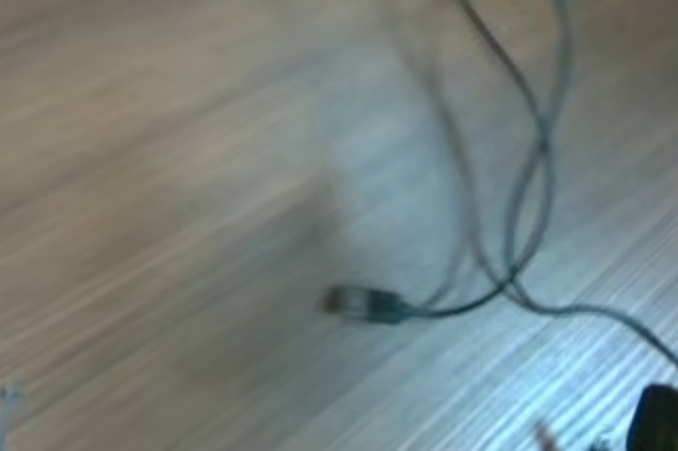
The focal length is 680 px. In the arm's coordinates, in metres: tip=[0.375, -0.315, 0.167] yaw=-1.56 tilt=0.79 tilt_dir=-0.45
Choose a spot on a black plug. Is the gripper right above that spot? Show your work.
Black plug: pixel (362, 304)
Going straight down, the gripper lands at: (115, 362)
Error right in the image: about 0.106 m
Error up in the image: about 0.025 m
Image right, in the arm's axes = (cos(yaw), sin(yaw)) = (cos(-1.56), sin(-1.56)) = (0.011, -1.000)
Image up, in the arm's axes = (-sin(yaw), cos(yaw)) = (1.000, 0.011)
Move = error right * image right + error up * image up = 0.106 * (0.011, -1.000) + 0.025 * (1.000, 0.011) = (0.026, -0.106) m
Goal = tip + move = (0.375, -0.315) + (0.026, -0.106) = (0.401, -0.421) m
Distance to move = sqrt(0.026^2 + (-0.106)^2) = 0.109 m
Lined up (within 0.02 m)? 0.109 >= 0.02, so no
